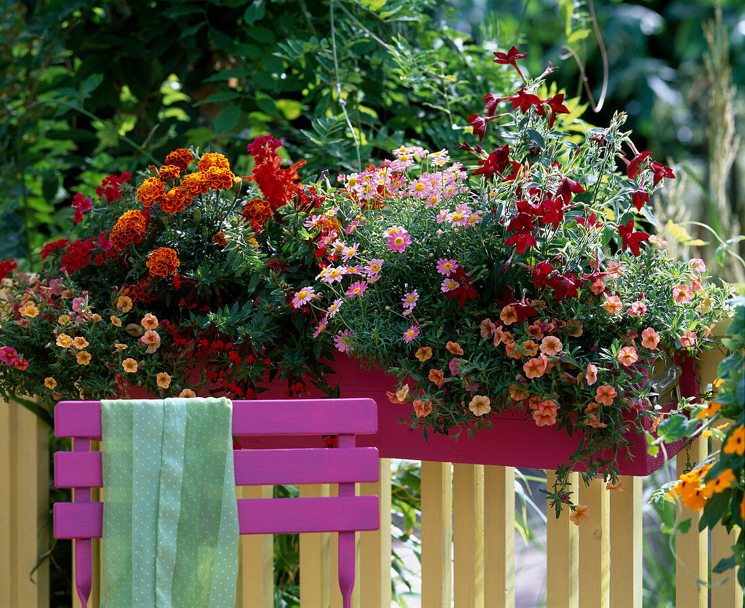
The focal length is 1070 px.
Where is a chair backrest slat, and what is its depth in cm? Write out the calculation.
Pixel: (246, 465)
Edge pixels: (54, 470), (376, 465)
Size in the image = √((376 − 54)² + (470 − 465)²) = 322 px
True size ≈ 39.8 cm
Depth = focal length × true size / size in the image = 1070 × 39.8 / 322 = 132.3 cm
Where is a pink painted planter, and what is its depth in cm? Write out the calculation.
Pixel: (464, 449)
Edge pixels: (244, 437), (680, 449)
Size in the image = √((680 − 244)² + (449 − 437)²) = 436 px
True size ≈ 57.7 cm
Depth = focal length × true size / size in the image = 1070 × 57.7 / 436 = 141.6 cm
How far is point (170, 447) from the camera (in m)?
1.302
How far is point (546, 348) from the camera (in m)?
1.260
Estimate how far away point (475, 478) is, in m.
1.524
